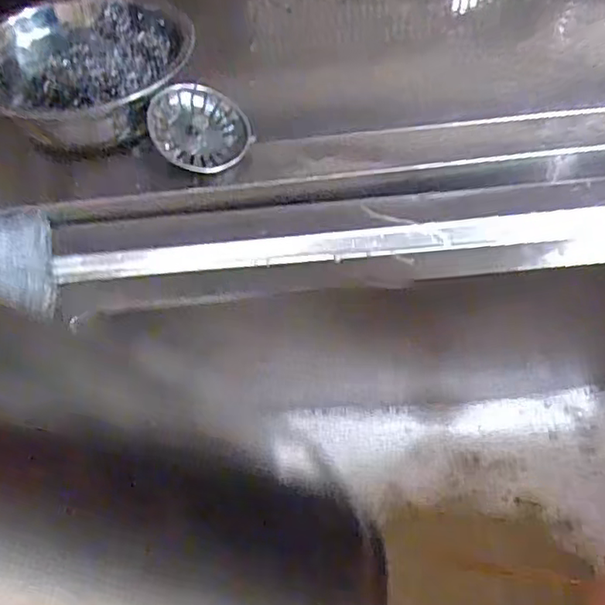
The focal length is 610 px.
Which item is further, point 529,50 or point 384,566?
point 529,50

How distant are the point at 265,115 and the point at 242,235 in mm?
812

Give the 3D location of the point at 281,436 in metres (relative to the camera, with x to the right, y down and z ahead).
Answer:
(-0.017, 0.115, 0.519)

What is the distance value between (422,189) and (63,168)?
10.86 inches

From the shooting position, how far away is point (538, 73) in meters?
1.172

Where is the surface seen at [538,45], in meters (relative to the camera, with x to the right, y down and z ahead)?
(0.420, -0.457, 1.081)

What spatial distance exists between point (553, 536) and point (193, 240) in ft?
1.218

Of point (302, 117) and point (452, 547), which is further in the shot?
point (302, 117)

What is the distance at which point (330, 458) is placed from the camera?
0.519 metres

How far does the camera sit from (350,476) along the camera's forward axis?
1.695 feet

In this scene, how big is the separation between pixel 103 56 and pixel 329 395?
32.4 cm

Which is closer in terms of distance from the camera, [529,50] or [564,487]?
[564,487]

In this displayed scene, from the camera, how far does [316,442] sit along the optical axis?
20.58 inches

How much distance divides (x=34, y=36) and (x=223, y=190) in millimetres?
205

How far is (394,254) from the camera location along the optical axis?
42.7 cm

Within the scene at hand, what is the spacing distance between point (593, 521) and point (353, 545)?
0.196 meters

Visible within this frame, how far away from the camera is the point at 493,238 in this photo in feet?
1.419

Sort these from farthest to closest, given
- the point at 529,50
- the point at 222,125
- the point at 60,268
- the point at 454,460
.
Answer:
the point at 529,50, the point at 454,460, the point at 222,125, the point at 60,268

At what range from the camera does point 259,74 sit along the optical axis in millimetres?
1067

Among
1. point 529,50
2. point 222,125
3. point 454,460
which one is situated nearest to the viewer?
point 222,125

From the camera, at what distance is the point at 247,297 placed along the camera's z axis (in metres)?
0.414

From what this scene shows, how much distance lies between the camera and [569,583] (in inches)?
18.65

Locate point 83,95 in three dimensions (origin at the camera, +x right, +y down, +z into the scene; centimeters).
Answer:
(-15.5, -14.7, 43.2)
